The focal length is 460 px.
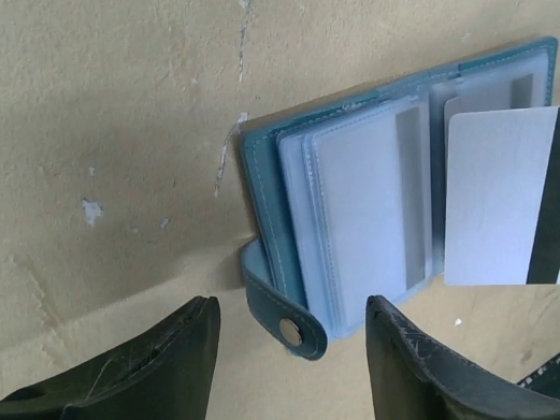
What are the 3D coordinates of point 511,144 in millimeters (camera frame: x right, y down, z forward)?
(85, -24, 164)

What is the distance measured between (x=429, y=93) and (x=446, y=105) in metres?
0.011

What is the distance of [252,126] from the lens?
0.160 meters

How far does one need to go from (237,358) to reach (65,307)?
7.1 centimetres

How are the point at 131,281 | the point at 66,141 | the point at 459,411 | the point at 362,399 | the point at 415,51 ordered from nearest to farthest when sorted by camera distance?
the point at 459,411 → the point at 66,141 → the point at 131,281 → the point at 415,51 → the point at 362,399

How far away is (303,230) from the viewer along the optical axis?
0.171 m

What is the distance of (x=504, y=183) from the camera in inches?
6.75

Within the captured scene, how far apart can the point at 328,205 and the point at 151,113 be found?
0.228ft

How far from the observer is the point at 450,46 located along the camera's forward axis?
19.0 centimetres

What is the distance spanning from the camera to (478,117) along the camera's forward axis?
0.164 metres

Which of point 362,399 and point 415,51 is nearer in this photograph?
point 415,51

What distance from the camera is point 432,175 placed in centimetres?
19.4

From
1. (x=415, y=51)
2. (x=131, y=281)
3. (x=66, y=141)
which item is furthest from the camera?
(x=415, y=51)

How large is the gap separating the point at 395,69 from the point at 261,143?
0.215ft

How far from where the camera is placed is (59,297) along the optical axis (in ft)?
0.485

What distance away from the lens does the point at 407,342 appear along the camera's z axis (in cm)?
9.9

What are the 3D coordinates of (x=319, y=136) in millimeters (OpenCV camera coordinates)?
(14, -25, 160)

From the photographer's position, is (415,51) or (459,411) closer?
(459,411)

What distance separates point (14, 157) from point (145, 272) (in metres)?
0.052

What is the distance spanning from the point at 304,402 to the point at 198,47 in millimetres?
166

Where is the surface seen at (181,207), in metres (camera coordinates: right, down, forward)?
(-0.033, -0.001, 0.157)

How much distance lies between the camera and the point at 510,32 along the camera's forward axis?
0.204m

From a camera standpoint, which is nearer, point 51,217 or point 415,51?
point 51,217
